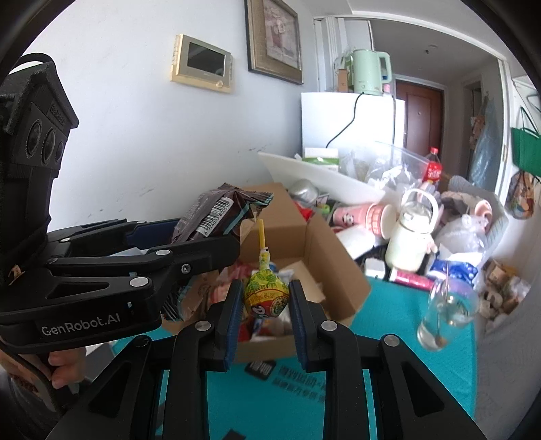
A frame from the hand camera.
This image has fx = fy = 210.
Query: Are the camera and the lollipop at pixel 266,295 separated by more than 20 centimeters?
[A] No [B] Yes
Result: A
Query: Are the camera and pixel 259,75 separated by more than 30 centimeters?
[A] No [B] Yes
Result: B
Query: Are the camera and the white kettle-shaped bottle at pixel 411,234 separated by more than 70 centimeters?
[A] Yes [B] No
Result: B
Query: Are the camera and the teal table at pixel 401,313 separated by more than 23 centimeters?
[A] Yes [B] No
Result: A
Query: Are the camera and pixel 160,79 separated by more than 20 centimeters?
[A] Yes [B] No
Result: A
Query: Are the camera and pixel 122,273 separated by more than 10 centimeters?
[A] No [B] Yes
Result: A
